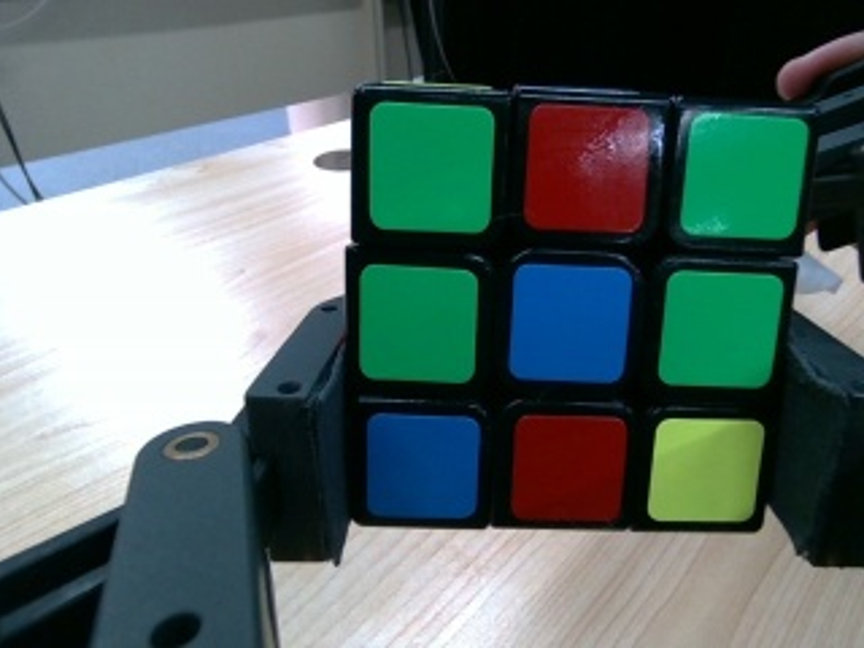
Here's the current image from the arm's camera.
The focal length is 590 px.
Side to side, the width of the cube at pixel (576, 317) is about 5.9 centimeters.
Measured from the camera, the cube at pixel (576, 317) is 7.8 centimeters away.
